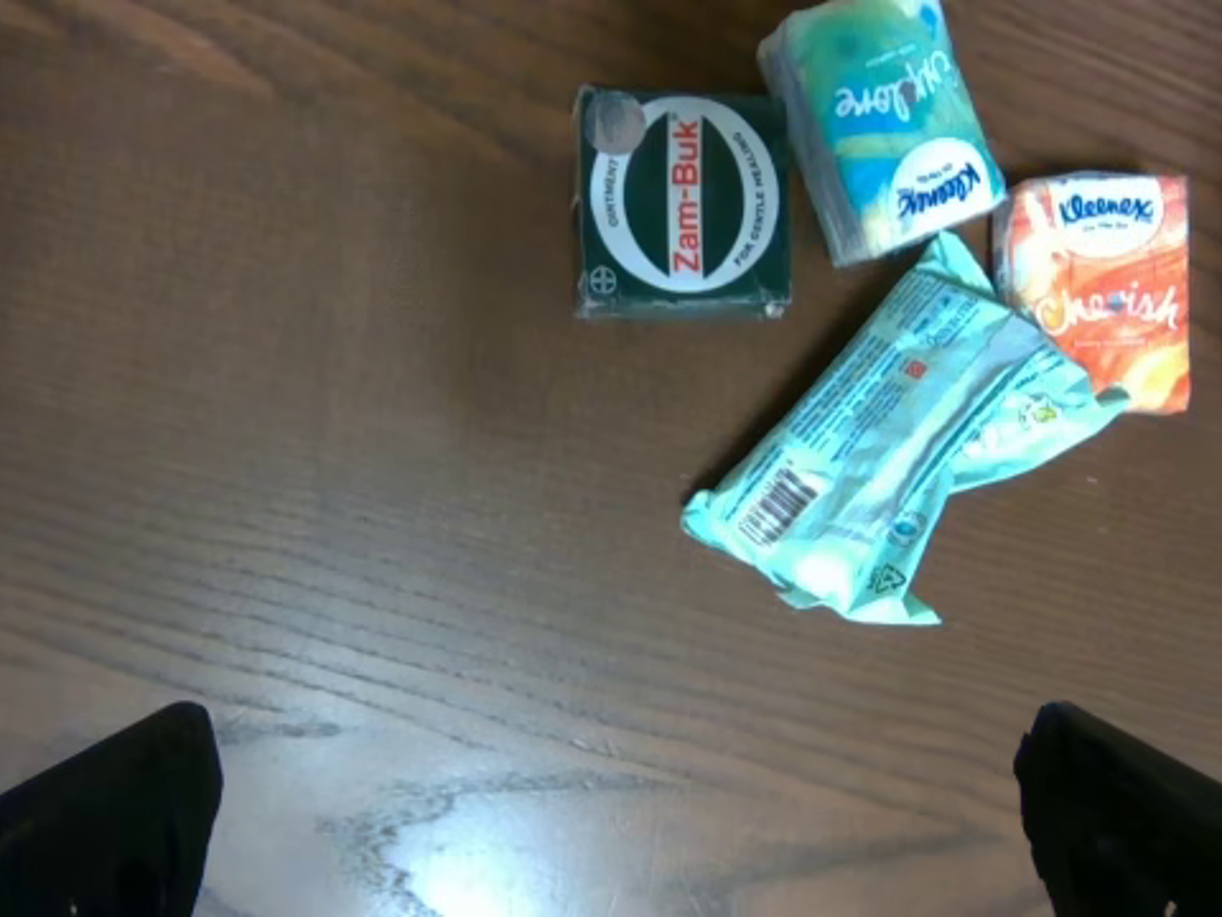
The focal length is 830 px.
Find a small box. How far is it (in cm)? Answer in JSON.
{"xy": [686, 154], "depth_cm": 23.8}
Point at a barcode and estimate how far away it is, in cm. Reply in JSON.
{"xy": [793, 495], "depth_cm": 24.4}
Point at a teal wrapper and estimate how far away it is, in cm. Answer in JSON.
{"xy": [950, 403], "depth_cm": 24.1}
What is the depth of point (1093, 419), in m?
0.239
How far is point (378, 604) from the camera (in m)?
0.254
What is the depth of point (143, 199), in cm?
24.1
